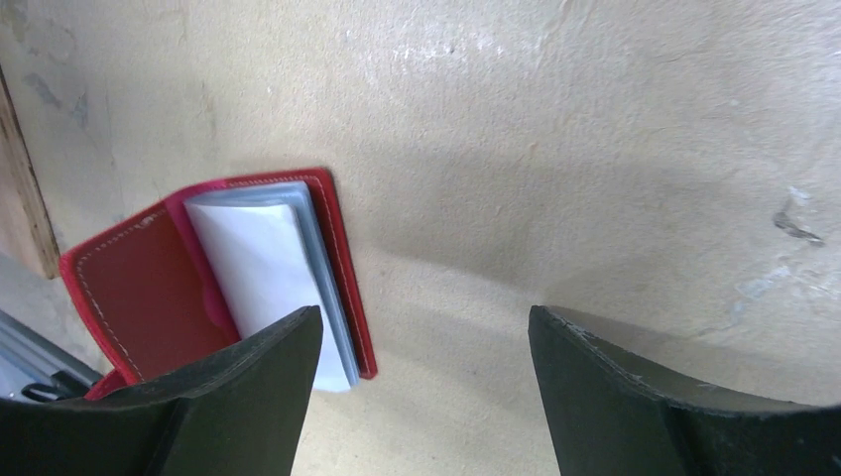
Input: Quick check: fingertips to the holder at (129, 288), along the approach axis, how far? Give it in mm. A rough figure will do.
Output: 17 millimetres
Input: What about the cards at (263, 258), within 120 millimetres of the jaw tips?
1: No
2: Yes
Output: 2: Yes
Input: How far do the fingertips need to slide left or right to match up with the holder at (129, 288)?
1: 112 millimetres left
2: 112 millimetres right
Output: 1: 112 millimetres left
